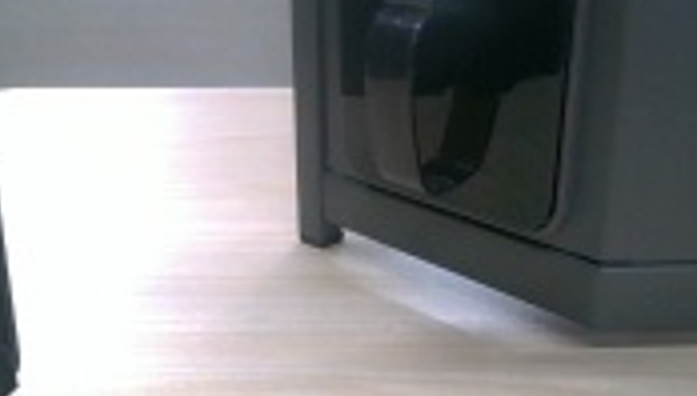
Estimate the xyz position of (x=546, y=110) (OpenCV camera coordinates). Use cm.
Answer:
(5.1, -2.3, 22.6)

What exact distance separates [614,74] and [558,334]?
8.1cm

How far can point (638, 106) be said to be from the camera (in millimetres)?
215

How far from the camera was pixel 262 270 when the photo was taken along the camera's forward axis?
0.292 meters

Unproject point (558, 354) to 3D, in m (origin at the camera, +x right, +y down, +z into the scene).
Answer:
(0.058, 0.043, 0.244)

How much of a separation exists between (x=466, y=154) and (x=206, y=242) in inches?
4.45

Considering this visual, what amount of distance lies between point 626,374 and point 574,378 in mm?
14

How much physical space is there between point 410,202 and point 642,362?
3.21 inches

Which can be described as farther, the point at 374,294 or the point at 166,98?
the point at 166,98

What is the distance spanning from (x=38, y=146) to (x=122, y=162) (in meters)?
0.051

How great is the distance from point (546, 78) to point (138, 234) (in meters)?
0.166

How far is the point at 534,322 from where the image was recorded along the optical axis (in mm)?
260

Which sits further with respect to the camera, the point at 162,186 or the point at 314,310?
the point at 162,186

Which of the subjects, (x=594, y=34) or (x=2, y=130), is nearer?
(x=594, y=34)

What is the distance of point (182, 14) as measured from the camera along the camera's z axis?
1.612 metres

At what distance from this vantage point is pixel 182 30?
162.3 centimetres

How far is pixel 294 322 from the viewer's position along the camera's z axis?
0.850 ft

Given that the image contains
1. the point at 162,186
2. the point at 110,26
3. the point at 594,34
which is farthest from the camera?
the point at 110,26

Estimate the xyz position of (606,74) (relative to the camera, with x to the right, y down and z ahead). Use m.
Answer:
(0.063, -0.031, 0.213)

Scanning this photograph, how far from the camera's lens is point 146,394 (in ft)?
0.733

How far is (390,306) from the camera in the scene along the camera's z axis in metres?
0.271

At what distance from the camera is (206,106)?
1.619ft

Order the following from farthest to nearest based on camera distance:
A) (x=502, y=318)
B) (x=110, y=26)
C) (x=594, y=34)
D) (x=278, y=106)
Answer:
(x=110, y=26) → (x=278, y=106) → (x=502, y=318) → (x=594, y=34)
